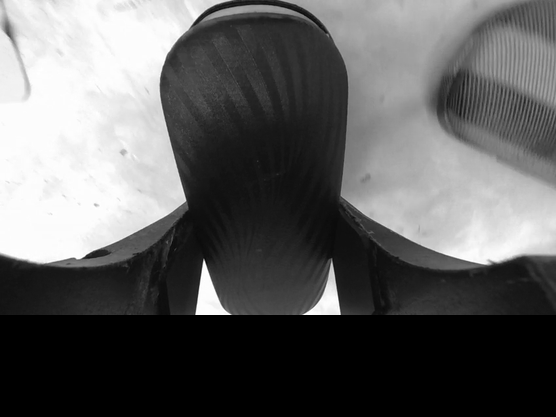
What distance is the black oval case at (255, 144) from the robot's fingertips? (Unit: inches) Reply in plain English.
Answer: Approximately 2.4 inches.
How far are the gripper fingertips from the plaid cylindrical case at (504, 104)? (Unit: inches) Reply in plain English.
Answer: Looks like 4.3 inches.
